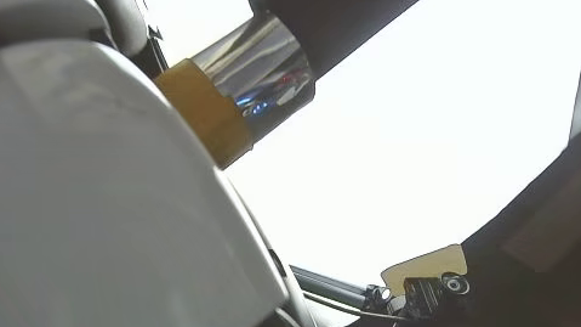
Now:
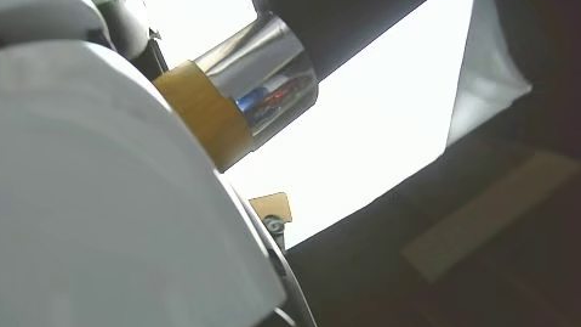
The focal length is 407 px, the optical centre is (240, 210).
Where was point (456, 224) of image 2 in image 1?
[557, 208]
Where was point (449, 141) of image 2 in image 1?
[572, 134]
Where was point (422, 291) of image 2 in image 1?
[532, 286]
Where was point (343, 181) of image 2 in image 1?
[466, 204]
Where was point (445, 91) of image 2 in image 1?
[566, 86]
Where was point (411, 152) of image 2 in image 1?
[533, 157]
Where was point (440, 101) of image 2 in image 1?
[561, 97]
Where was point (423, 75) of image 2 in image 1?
[542, 76]
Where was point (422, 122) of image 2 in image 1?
[543, 124]
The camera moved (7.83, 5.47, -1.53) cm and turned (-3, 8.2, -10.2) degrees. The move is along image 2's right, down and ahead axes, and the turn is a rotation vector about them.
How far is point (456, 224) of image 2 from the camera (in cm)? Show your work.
Same point in image 1: (557, 208)
Lens distortion: too large to triangulate
Depth by eye ≈ 190.3 cm
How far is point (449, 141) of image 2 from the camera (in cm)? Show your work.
Same point in image 1: (572, 134)
Lens distortion: too large to triangulate
Depth by eye ≈ 67.5 cm
